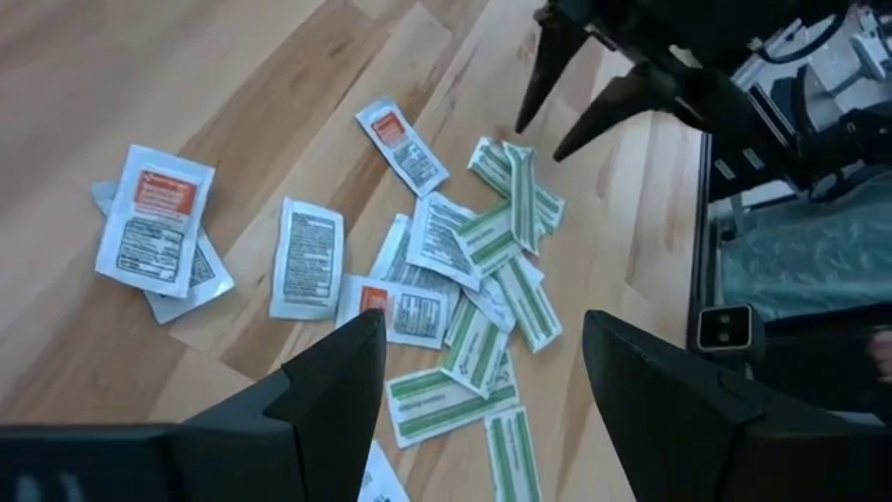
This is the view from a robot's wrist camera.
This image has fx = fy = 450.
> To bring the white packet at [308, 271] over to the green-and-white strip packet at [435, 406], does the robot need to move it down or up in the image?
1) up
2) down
2
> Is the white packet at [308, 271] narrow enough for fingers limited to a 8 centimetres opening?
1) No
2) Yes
2
